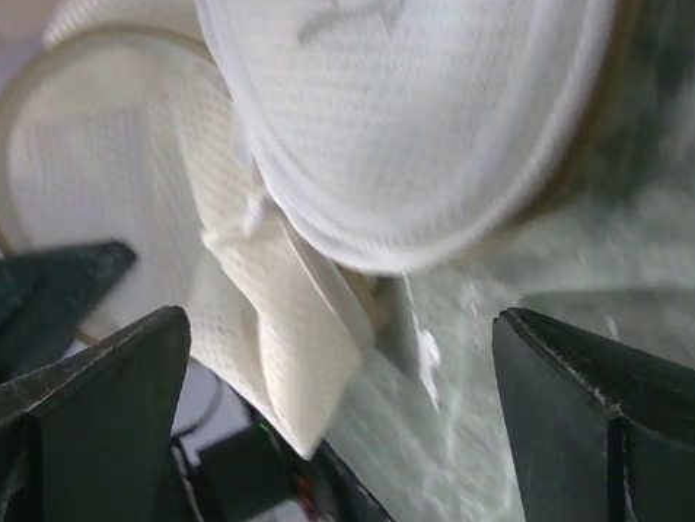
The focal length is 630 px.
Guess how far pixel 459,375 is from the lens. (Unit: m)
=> 0.189 metres, roughly.
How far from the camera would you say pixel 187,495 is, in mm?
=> About 415 millimetres.
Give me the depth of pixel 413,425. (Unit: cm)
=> Maybe 24.0 centimetres.
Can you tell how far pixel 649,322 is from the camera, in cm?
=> I'd estimate 11.1 centimetres.
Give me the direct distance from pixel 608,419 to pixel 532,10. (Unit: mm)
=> About 63 millimetres, straight-line.
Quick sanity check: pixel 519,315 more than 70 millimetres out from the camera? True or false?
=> True
